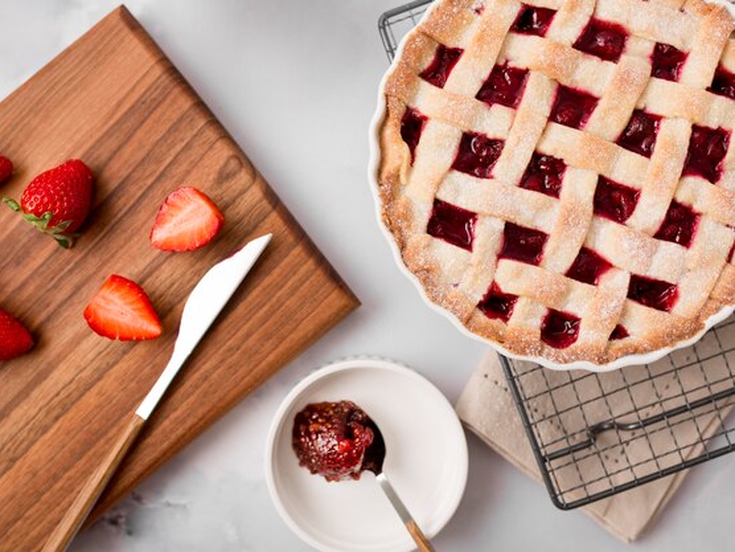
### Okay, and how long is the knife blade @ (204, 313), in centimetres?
The length of the knife blade @ (204, 313) is about 11.3 centimeters.

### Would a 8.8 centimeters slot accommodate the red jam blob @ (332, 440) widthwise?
Yes.

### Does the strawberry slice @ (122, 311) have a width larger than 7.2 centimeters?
No.

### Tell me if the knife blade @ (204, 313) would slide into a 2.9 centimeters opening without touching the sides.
Yes.

